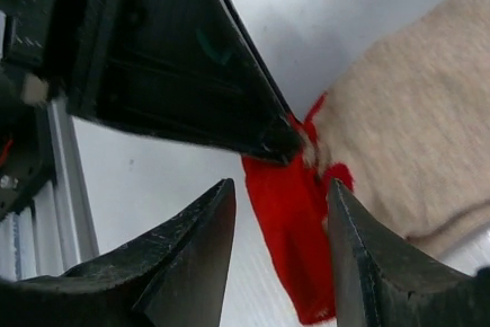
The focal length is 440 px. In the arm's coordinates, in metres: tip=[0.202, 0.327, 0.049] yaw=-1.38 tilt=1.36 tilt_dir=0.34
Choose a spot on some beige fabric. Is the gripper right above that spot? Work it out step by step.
Beige fabric: at (468, 114)
Going straight down, the gripper lands at: (318, 208)
Offset right in the picture ≈ 0.056 m
Offset up in the picture ≈ 0.028 m
Picture right, in the arm's axes = (cos(yaw), sin(yaw)) = (cos(-1.38), sin(-1.38)) = (0.190, -0.982)
Picture up, in the arm's axes = (-sin(yaw), cos(yaw)) = (0.982, 0.190)
Move = offset right × picture right + offset up × picture up = 0.056 × (0.190, -0.982) + 0.028 × (0.982, 0.190) = (0.038, -0.050) m
Target = tip + move = (0.202, 0.327) + (0.038, -0.050) = (0.240, 0.277) m
Length of the move = √(0.038² + (-0.050)²) = 0.063 m
Lined up (within 0.02 m)? 0.063 ≥ 0.02, so no
